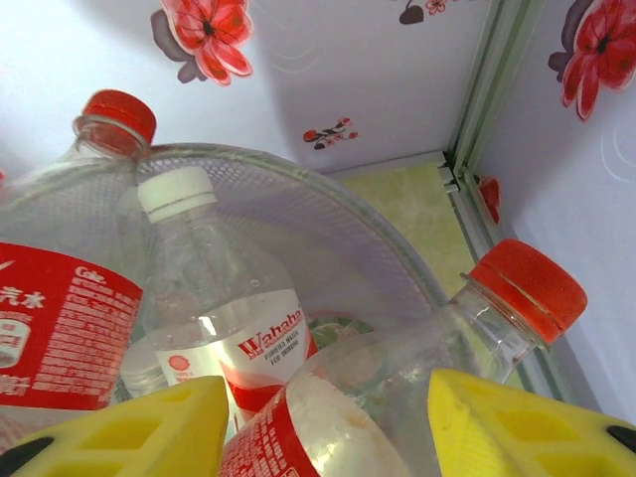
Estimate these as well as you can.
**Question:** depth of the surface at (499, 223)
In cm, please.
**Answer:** 50.7

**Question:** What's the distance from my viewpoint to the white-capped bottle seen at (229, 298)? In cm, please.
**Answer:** 15.7

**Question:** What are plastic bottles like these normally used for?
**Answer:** They are used to hold drinks.

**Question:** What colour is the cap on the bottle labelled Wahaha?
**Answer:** White

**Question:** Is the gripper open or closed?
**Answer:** Open

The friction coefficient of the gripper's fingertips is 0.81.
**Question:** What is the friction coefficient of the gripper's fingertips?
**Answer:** 0.81

